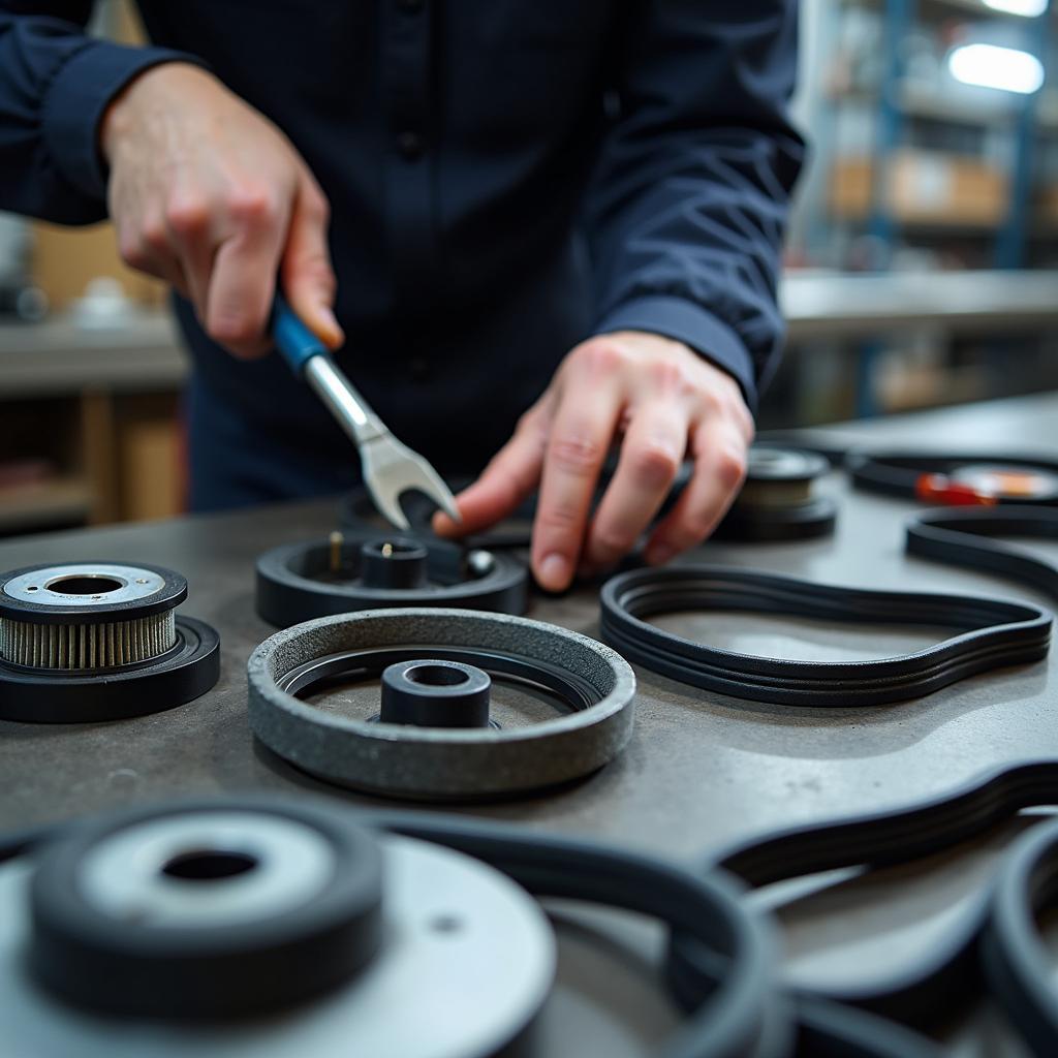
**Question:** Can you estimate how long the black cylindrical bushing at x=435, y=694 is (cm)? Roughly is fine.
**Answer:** 4 centimetres

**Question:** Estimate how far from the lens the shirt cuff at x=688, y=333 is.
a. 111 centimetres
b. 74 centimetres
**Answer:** a.

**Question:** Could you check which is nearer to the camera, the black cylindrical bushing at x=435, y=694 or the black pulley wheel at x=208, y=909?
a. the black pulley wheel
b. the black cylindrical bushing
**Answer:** a.

